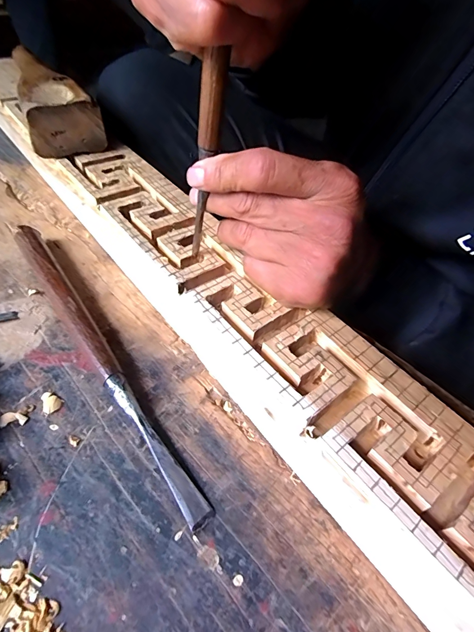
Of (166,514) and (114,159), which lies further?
(114,159)

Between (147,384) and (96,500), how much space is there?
6.8 centimetres

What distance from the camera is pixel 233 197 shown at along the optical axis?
0.685ft

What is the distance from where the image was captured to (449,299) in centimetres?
24.7

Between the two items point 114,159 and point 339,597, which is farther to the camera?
point 114,159

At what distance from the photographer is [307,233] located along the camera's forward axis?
0.197 m

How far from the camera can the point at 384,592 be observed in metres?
0.161

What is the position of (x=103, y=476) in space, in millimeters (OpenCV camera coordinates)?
(-70, 84, 186)

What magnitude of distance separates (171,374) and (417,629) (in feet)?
0.563

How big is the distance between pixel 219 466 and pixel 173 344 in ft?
0.287

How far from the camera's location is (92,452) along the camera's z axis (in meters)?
0.193

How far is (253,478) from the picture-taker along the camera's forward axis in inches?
7.48

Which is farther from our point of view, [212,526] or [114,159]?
[114,159]

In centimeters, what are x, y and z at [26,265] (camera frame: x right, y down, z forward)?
(-16.7, -4.0, 28.1)

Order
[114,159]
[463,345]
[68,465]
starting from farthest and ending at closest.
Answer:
[114,159]
[463,345]
[68,465]

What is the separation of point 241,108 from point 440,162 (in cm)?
25.5

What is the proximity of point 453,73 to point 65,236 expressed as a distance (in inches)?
11.65

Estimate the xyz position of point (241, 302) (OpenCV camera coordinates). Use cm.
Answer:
(0.3, -0.9, 23.2)

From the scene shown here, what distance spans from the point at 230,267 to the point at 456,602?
0.215 meters

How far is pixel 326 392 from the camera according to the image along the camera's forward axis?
0.192 m

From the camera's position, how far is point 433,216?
8.62 inches

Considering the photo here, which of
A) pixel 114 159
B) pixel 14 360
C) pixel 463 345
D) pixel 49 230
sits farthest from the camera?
pixel 114 159

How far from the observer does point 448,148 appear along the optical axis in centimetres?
20.3
